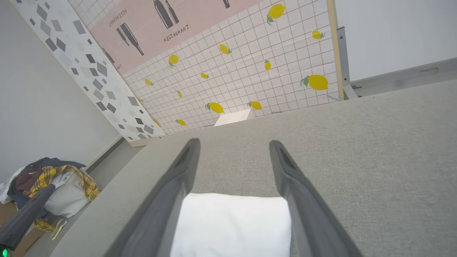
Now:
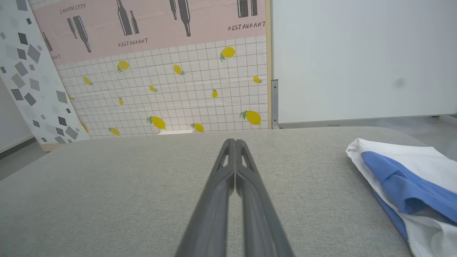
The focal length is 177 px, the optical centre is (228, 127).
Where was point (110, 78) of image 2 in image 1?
[165, 75]
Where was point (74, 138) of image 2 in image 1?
[152, 133]
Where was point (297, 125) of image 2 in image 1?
[378, 78]
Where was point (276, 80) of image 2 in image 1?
[342, 28]
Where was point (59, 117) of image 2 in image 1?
[136, 118]
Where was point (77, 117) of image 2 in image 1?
[149, 116]
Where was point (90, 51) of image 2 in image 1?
[143, 54]
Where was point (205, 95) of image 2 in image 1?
[257, 69]
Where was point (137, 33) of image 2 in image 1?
[177, 22]
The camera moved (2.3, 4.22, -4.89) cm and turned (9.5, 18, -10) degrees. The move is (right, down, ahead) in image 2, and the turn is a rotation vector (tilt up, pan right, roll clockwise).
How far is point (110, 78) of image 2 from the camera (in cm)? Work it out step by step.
Same point in image 1: (165, 75)
Lens distortion: small
Corrected for the turn = (165, 75) rotated by (-9.5, -18, 10) degrees = (106, 83)
Disparity in y = 83 − 78 = 5 px, too small to triangulate
Depth ≈ 101.7 cm
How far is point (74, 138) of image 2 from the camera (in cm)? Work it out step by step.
Same point in image 1: (152, 133)
Lens distortion: small
Corrected for the turn = (152, 133) rotated by (-9.5, -18, 10) degrees = (68, 145)
Disparity in y = 145 − 138 = 7 px, too small to triangulate
Depth ≈ 127.4 cm
